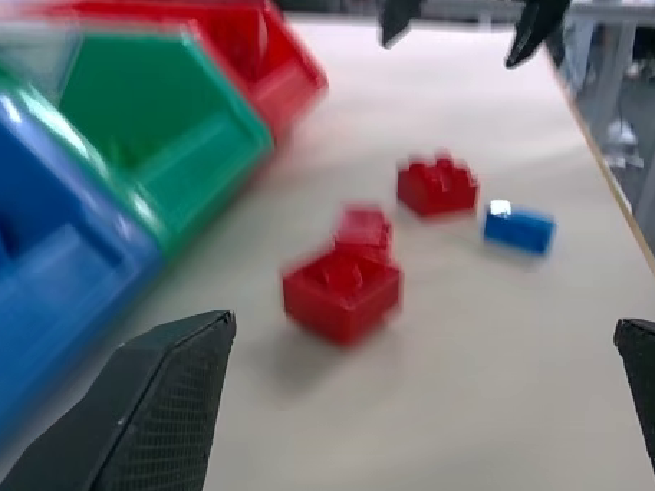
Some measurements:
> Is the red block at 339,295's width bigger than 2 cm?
yes
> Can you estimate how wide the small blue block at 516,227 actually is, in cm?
1.8 cm
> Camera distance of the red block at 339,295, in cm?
20.5 cm
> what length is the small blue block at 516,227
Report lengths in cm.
3.3 cm
